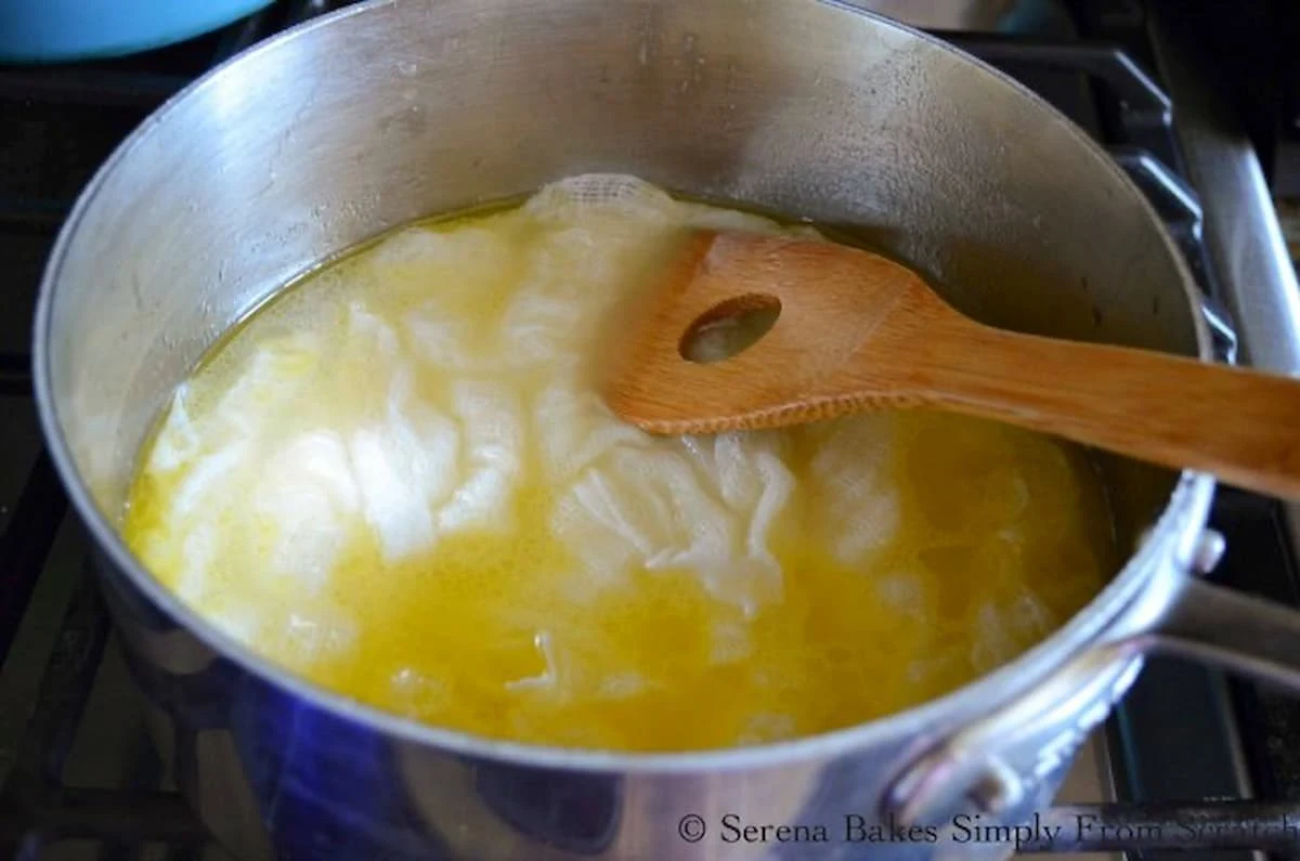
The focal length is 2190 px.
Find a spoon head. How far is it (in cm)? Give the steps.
Position in the image: (767, 336)
Edge pixels: (609, 367), (938, 302)
Apparent size = √((938 - 609)² + (367 - 302)²) = 335 px
True size ≈ 6.3 cm
Depth = focal length · true size / apparent size = 2190 · 6.3 / 335 = 41.2 cm
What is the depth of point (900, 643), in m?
0.383
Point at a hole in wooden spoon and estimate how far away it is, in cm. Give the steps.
Position in the image: (729, 328)
Edge pixels: (681, 354), (780, 301)
Apparent size = √((780 - 681)² + (354 - 301)²) = 112 px
True size ≈ 2.2 cm
Depth = focal length · true size / apparent size = 2190 · 2.2 / 112 = 43.0 cm
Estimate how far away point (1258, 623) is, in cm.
30.9
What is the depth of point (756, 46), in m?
0.431
